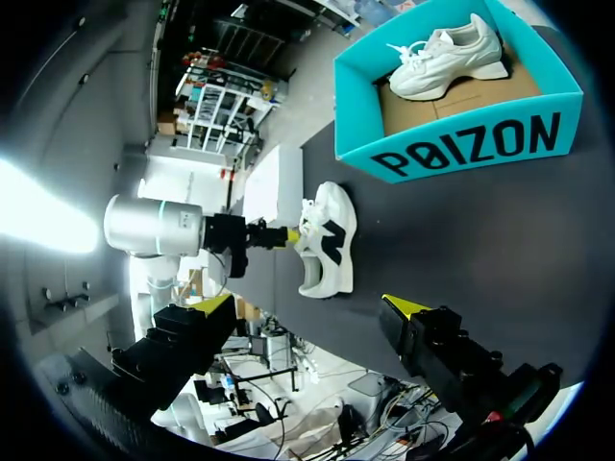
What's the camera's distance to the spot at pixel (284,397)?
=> About 2085 mm.
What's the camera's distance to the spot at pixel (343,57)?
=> About 343 mm.
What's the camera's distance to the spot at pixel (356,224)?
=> About 479 mm.
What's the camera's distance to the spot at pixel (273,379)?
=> About 2362 mm.
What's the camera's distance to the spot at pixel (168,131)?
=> About 3685 mm.
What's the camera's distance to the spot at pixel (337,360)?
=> About 1465 mm.
